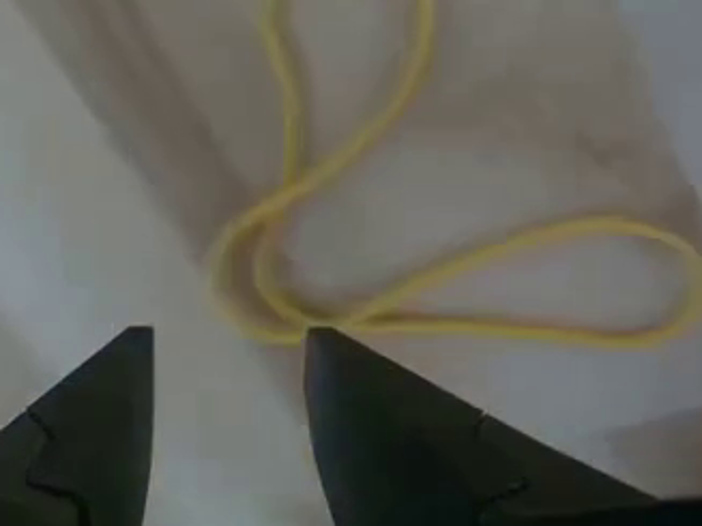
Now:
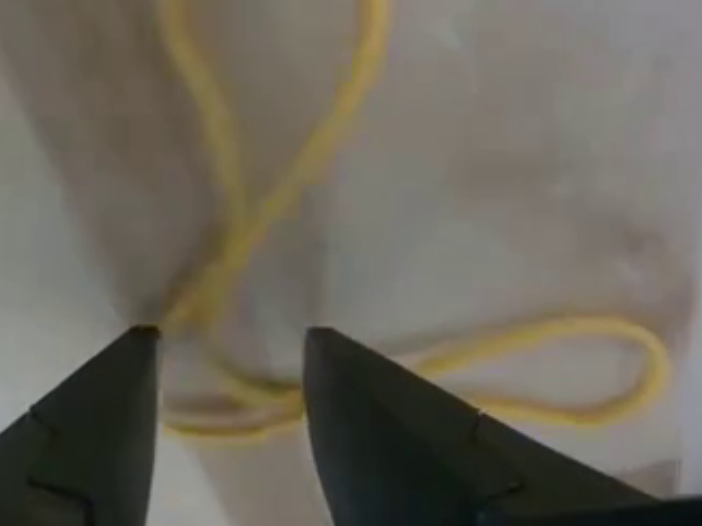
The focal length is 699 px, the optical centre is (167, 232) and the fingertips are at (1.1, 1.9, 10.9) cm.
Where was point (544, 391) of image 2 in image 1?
[575, 314]
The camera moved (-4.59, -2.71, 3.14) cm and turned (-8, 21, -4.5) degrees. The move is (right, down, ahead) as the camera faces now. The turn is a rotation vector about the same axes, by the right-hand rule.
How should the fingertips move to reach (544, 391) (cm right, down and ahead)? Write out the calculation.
Match in image 1: (575, 314)
Lens distortion: small
Without the rotation = (575, 314) rotated by (8, -21, 4.5) degrees = (276, 229)
Parallax in x = 276 − 544 = -268 px
Pixels from centre = 276 − 167 = 109 px
Depth = (focal length × move right − pixels from centre × move ahead) / parallax = (699 × (-4.59) − 109 × 3.14) / (-268) = (-3208.41 − 342.26) / (-268) = -3550.67 / (-268) = 13.2 cm
Right of the camera = (x − centre x) × depth / focal length = (544 − 167) × 13.2 / 699 = 7.1 cm
Down from the camera = (y − centre y) × depth / focal length = (391 − 232) × 13.2 / 699 = 3.0 cm
Offset = (right, down, depth) − fingertips = (7.1, 3.0, 13.2) − (1.1, 1.9, 10.9) = (6.0, 1.1, 2.3) cm
If I closed now, would that point be between the fingertips? no
